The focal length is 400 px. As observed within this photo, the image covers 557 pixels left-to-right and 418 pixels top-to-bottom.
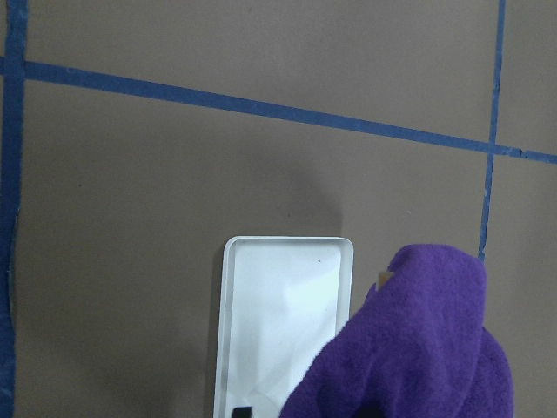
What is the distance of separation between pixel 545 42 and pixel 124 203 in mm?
460

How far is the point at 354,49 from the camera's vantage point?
32.1cm

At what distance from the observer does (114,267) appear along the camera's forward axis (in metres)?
0.253

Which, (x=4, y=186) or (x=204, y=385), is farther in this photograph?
(x=204, y=385)

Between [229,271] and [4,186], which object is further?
[229,271]

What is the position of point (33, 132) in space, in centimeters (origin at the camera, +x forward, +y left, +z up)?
(22.6, 13.8, 4.4)

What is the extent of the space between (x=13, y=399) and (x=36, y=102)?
171 mm

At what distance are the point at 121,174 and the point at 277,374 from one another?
187mm

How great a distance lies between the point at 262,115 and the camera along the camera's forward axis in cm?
29.0

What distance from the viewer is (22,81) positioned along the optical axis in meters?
0.222

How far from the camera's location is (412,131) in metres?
0.356

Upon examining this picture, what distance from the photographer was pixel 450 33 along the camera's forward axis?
0.368 meters

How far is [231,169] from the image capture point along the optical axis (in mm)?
282

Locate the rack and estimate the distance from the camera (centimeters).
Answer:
(279,331), 30.9 centimeters

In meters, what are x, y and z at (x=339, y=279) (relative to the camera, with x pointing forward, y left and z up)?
(0.330, -0.050, -0.055)

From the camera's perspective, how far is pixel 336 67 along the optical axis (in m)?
0.315

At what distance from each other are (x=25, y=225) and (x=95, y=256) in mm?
41

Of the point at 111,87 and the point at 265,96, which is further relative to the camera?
the point at 265,96
